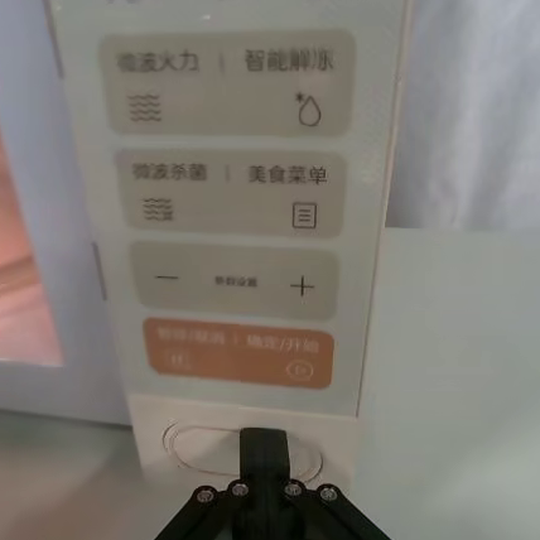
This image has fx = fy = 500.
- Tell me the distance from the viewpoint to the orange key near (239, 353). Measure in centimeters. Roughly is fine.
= 15
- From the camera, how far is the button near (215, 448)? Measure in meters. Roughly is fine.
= 0.18
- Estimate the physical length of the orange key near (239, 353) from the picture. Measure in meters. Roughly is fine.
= 0.06
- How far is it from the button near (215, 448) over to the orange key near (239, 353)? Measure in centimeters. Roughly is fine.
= 5
